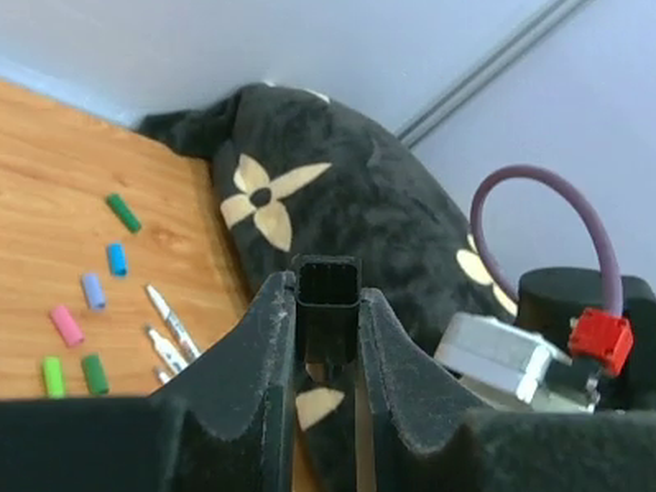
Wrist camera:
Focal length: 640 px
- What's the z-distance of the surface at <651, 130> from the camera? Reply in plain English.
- The camera is 798 millimeters from the surface at <651, 130>.
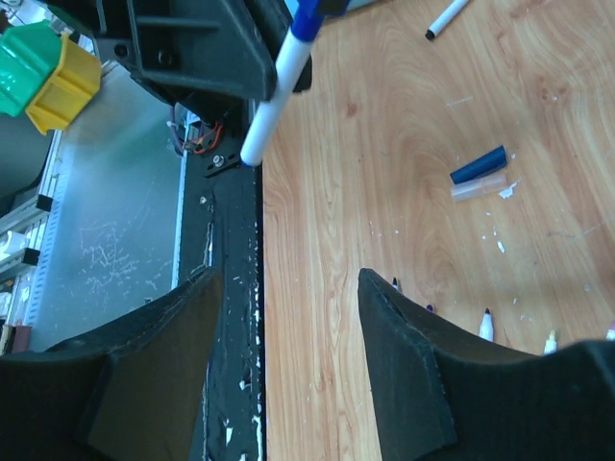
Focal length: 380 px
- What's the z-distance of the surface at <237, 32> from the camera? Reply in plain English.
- The camera is 131 millimeters from the surface at <237, 32>.
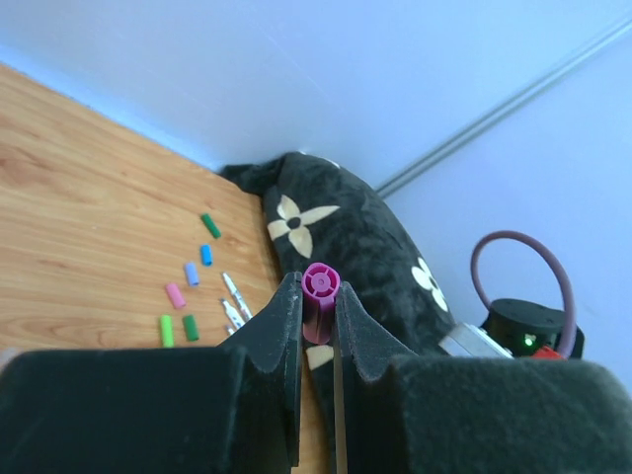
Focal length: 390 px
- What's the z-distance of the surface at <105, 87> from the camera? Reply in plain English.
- The camera is 533 millimeters from the surface at <105, 87>.
